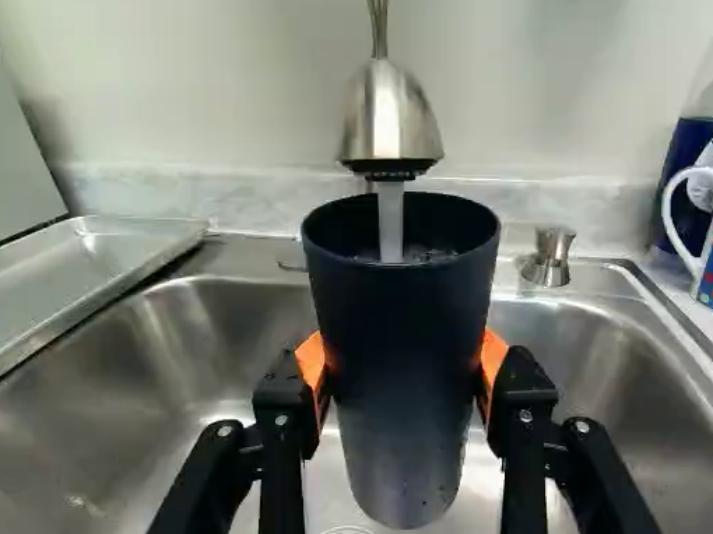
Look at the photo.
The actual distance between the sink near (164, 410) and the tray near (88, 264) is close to 22.7 cm.
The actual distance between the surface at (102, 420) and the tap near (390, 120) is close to 41.9 cm.
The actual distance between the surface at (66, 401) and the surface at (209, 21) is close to 44.5 cm.
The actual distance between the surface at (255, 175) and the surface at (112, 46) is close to 24.1 cm.
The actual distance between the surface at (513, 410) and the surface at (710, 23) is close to 48.0 cm.
